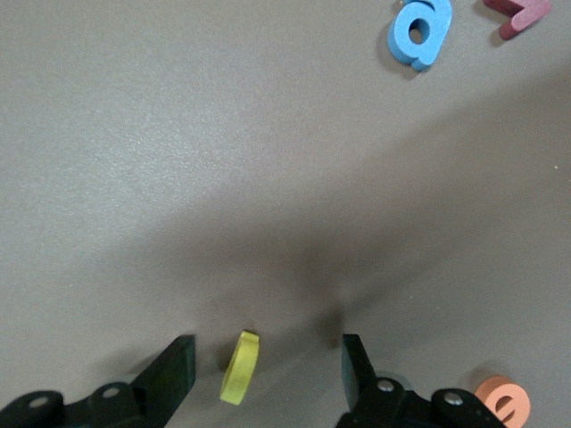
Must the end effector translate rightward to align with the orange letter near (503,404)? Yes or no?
yes

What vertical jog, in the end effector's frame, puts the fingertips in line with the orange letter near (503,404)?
down 1.2 inches

